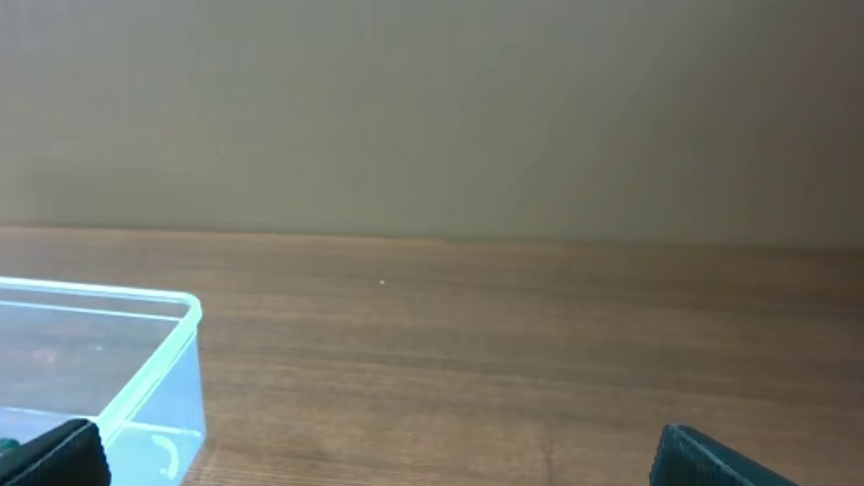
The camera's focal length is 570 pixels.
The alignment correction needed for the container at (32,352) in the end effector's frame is 0.230 m left and 0.145 m down.
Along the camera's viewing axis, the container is 0.366 m out.
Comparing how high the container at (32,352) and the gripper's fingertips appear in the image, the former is higher.
